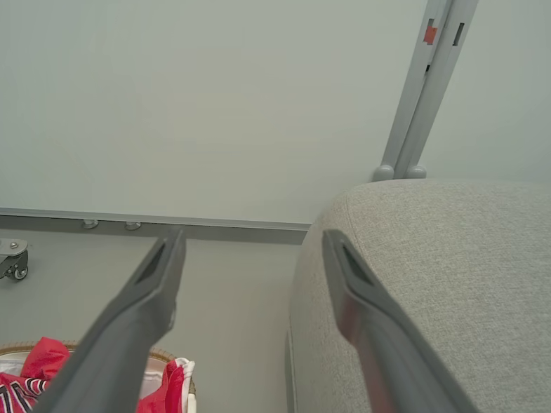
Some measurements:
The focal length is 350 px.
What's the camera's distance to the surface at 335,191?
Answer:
75.2 cm
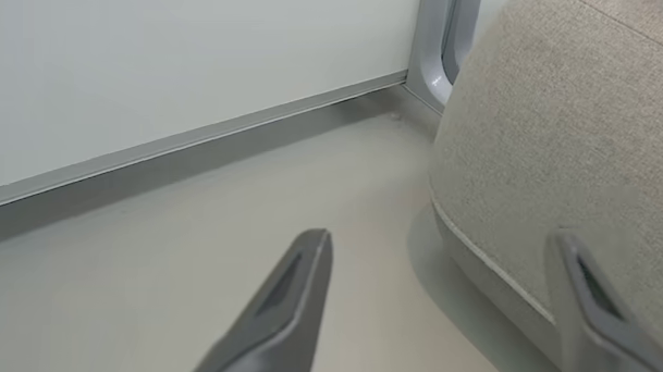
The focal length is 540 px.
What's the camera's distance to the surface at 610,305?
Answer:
7.8 cm
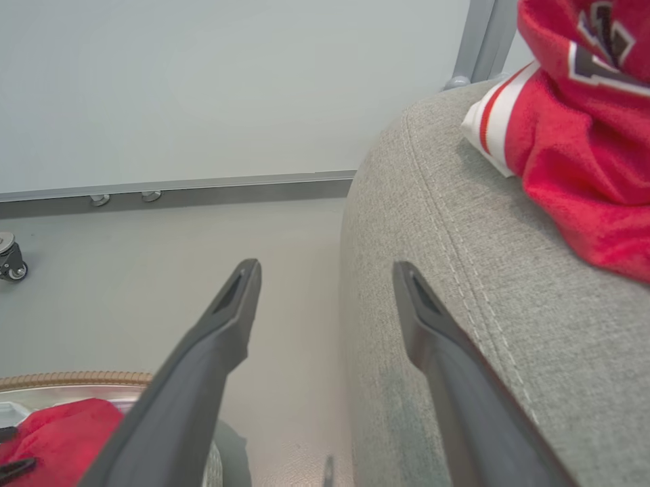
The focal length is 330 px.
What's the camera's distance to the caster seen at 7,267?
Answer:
51.1 cm
